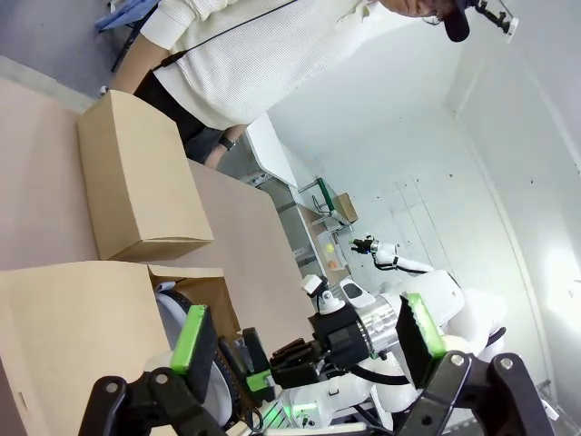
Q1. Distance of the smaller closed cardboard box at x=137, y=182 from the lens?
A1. Close to 16.2 inches.

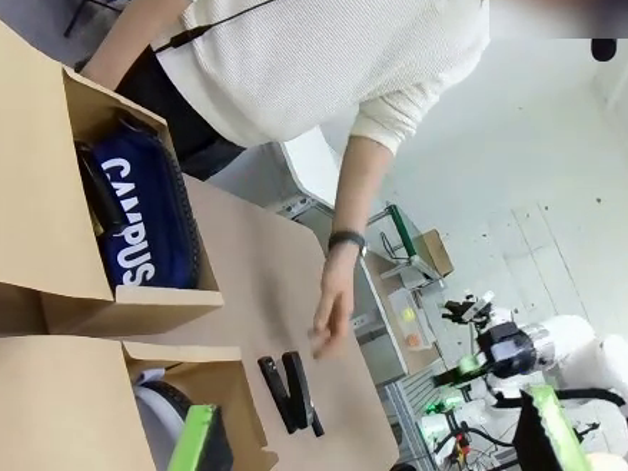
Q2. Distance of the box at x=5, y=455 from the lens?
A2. Close to 9.7 inches.

